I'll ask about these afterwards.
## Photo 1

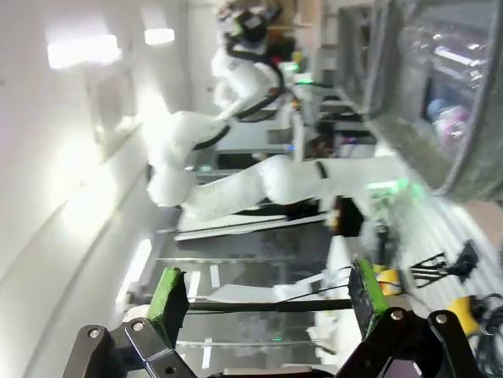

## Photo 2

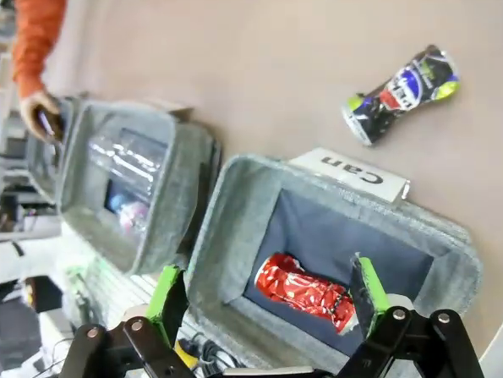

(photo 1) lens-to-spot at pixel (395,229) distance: 83 cm
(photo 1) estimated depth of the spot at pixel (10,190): 144 cm
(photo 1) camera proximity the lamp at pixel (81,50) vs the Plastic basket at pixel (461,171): The Plastic basket
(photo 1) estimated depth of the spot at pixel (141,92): 328 cm
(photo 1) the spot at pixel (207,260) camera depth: 351 cm
